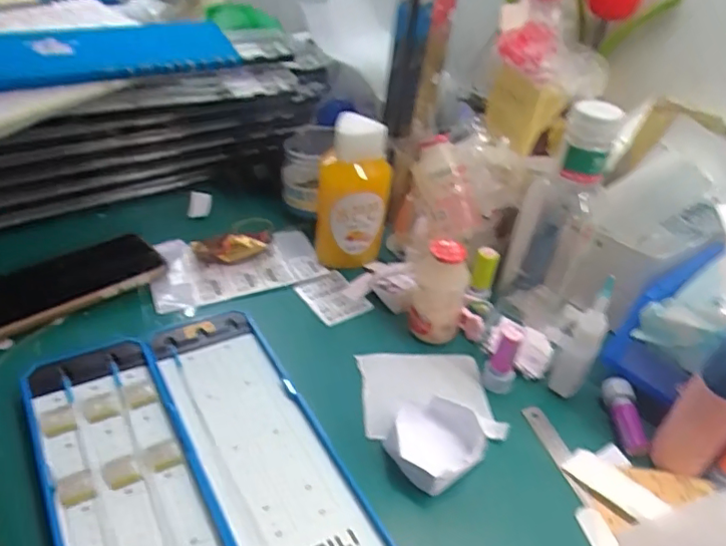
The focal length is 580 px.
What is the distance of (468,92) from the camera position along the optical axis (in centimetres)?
68.0

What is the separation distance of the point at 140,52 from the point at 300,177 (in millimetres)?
206

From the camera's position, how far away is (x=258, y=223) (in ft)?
2.094

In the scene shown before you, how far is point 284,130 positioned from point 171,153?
0.136 metres

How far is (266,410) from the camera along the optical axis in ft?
1.422

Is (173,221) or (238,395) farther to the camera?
(173,221)

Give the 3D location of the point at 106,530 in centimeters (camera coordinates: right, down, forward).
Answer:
(-15.7, 15.8, 35.4)

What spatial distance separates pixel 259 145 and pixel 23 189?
0.260 meters

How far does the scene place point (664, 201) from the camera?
0.505 meters

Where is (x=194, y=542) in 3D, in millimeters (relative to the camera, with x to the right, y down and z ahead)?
(-103, 165, 353)

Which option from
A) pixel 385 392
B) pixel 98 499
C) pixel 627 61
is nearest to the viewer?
pixel 98 499

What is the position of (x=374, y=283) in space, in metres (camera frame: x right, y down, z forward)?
(0.011, 0.010, 0.568)

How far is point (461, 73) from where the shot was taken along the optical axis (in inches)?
25.13

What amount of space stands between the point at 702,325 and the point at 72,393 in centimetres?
46.0

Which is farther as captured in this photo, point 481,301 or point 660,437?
point 481,301

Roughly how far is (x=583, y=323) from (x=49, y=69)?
0.506 metres

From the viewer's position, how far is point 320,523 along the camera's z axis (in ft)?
1.223

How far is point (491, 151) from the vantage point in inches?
21.28

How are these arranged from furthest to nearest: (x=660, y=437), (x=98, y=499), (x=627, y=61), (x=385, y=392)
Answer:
(x=627, y=61), (x=385, y=392), (x=660, y=437), (x=98, y=499)

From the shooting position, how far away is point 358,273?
592 millimetres

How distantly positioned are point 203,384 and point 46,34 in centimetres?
33.9

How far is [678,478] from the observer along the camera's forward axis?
16.53 inches

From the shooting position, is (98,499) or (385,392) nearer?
(98,499)
